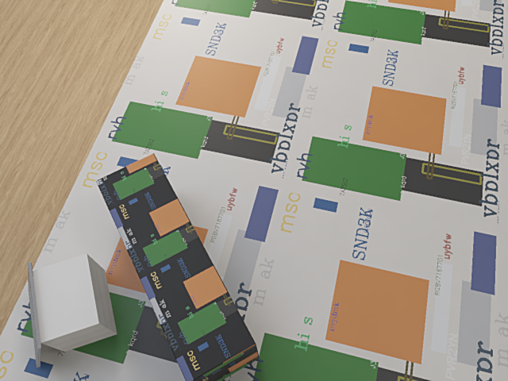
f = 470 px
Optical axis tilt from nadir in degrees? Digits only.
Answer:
27
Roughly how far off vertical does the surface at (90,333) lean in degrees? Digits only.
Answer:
0
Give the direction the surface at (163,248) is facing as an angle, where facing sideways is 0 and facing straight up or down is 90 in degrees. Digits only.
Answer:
90
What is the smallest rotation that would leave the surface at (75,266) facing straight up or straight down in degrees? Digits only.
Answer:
0
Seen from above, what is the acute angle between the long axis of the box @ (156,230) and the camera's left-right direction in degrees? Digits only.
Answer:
61
